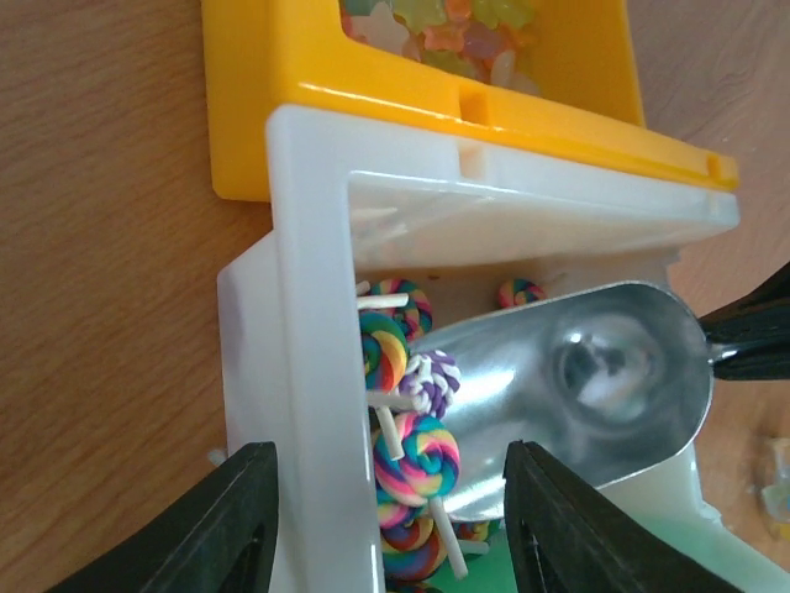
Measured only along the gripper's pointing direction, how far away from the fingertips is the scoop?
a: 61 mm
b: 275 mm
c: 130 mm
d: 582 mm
a: 61 mm
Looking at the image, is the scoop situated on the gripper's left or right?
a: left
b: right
b: right
